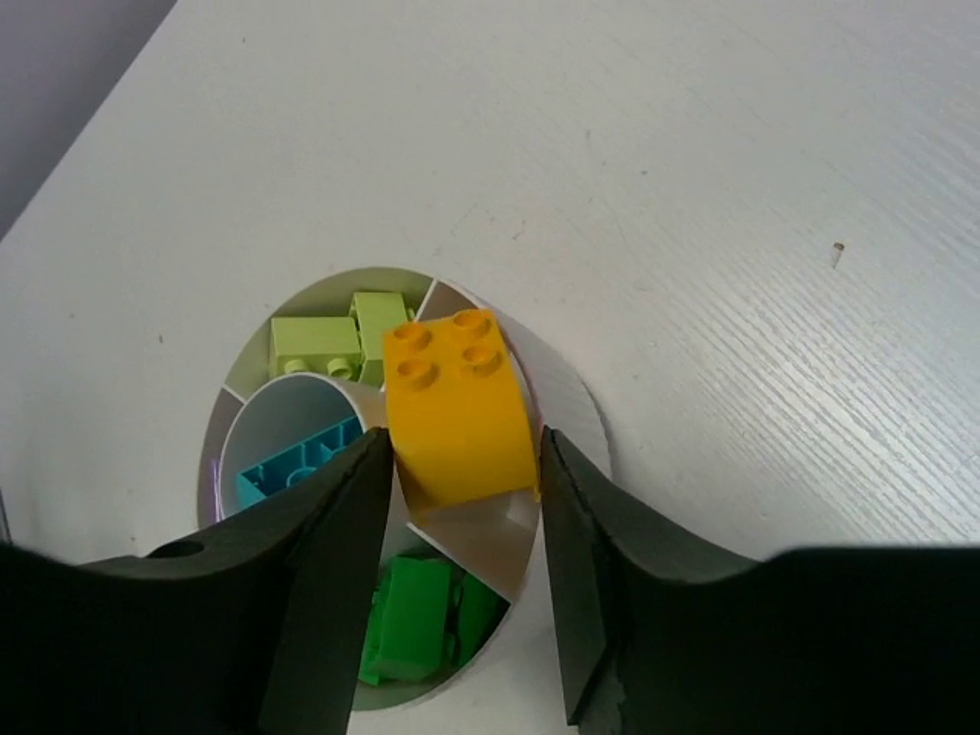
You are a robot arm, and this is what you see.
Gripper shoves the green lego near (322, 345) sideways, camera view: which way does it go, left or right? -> Left
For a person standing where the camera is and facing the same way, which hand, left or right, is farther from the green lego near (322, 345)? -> Right
